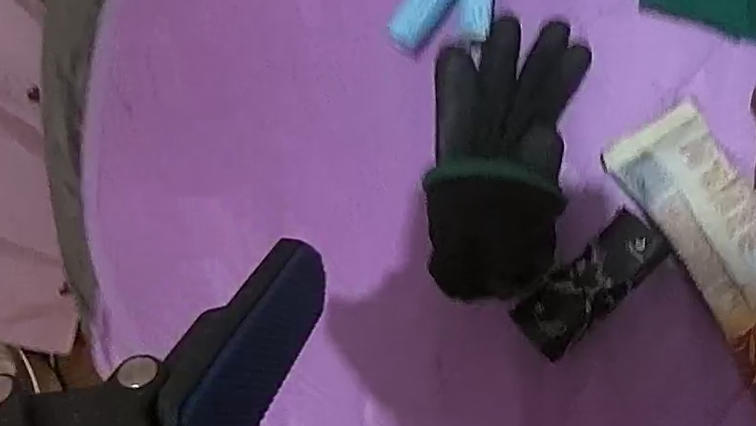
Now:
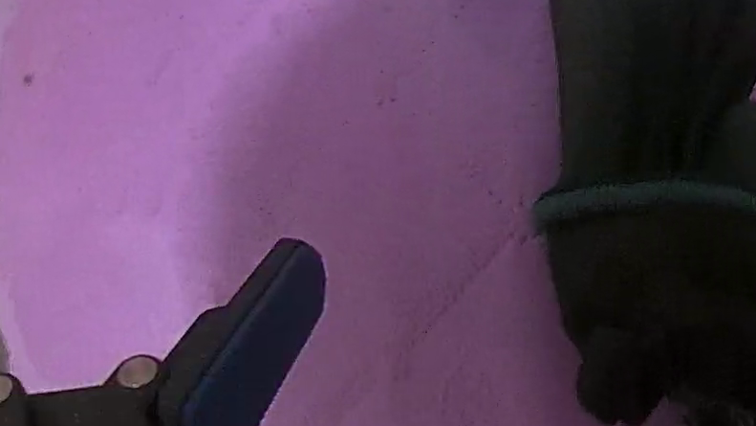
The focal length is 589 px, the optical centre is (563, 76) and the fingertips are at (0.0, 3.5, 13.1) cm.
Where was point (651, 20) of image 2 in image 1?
[490, 82]
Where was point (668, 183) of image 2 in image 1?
[482, 165]
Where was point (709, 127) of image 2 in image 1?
[516, 141]
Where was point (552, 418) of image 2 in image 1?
[437, 319]
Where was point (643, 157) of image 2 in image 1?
[475, 154]
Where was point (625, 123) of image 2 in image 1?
[466, 136]
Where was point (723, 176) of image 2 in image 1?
[517, 165]
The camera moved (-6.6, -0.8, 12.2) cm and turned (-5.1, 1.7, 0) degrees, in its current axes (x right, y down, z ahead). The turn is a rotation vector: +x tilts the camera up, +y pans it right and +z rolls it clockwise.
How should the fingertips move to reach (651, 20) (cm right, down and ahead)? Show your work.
Match in image 1: (490, 82)
Lens distortion: small
Without the rotation = (490, 82) rotated by (5.1, -1.7, 0) degrees = (472, 29)
Disparity in x = 472 - 651 = -179 px
Pixels from centre = 472 - 563 = -91 px
Depth = (focal length × move right - pixels from centre × move ahead) / disparity = (589 × (-6.6) - (-91) × 12.2) / (-179) = (-3887.4 - (-1110.2)) / (-179) = -2777.2 / (-179) = 15.5 cm
Right of the camera = (x - centre x) × depth / focal length = (651 - 563) × 15.5 / 589 = 2.3 cm
Down from the camera = (y - centre y) × depth / focal length = (20 - 76) × 15.5 / 589 = -1.5 cm
From the fingertips = (right, down, depth) - fingertips = (2.3, -1.5, 15.5) - (0.0, 3.5, 13.1) = (2.3, -5.0, 2.4) cm
Would closing now pinch that exact spot? no
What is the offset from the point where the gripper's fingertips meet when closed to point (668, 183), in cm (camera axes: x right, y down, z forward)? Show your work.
Match in image 1: (482, 165)
Lens distortion: small
Without the rotation = (482, 165) rotated by (5.1, -1.7, 0) degrees = (465, 112)
Disparity in x = 465 - 668 = -203 px
Pixels from centre = 465 - 563 = -98 px
Depth = (focal length × move right - pixels from centre × move ahead) / disparity = (589 × (-6.6) - (-98) × 12.2) / (-203) = (-3887.4 - (-1195.6)) / (-203) = -2691.8 / (-203) = 13.3 cm
Right of the camera = (x - centre x) × depth / focal length = (668 - 563) × 13.3 / 589 = 2.4 cm
Down from the camera = (y - centre y) × depth / focal length = (183 - 76) × 13.3 / 589 = 2.4 cm
From the fingertips = (right, down, depth) - fingertips = (2.4, 2.4, 13.3) - (0.0, 3.5, 13.1) = (2.4, -1.1, 0.2) cm
Would closing now pinch that exact spot? maybe
